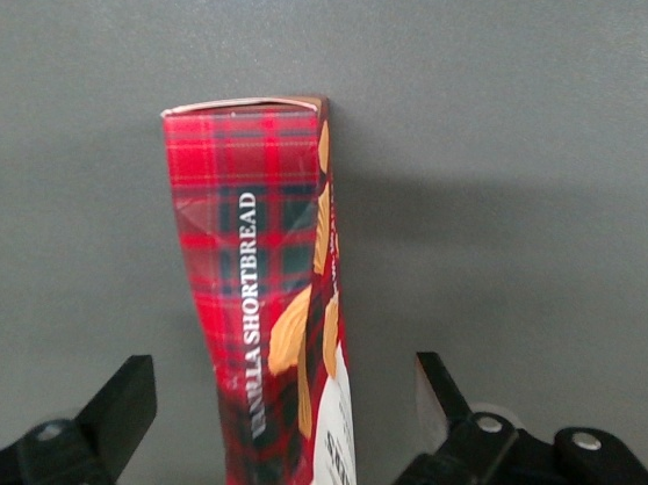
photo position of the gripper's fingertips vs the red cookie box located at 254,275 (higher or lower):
lower
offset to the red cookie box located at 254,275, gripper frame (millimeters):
left: 2; up: 46; back: 48
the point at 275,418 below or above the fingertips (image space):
below
